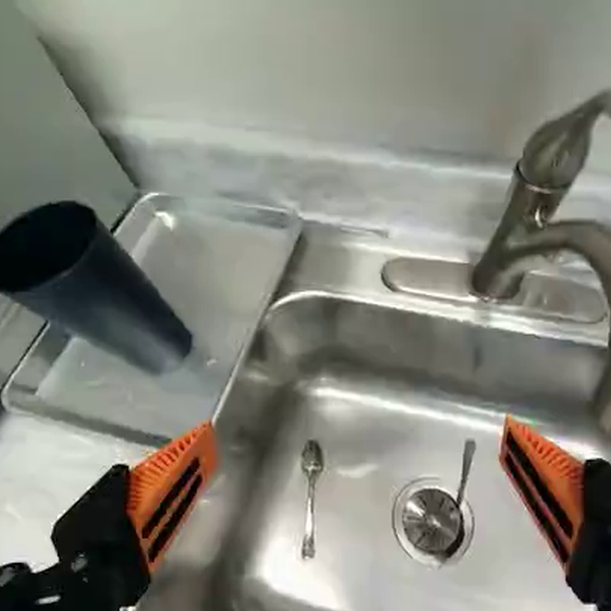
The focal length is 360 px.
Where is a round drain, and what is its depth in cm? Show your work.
Position in the image: (434, 528)
Endpoints: (409, 552), (453, 493)
Apparent size = sqrt((453 - 409)**2 + (552 - 493)**2) = 74 px
Actual size ~ 10.2 cm
Distance = focal length * actual size / apparent size = 360 * 10.2 / 74 = 49.6 cm
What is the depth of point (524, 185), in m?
0.30
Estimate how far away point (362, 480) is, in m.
0.54
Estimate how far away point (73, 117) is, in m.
0.39
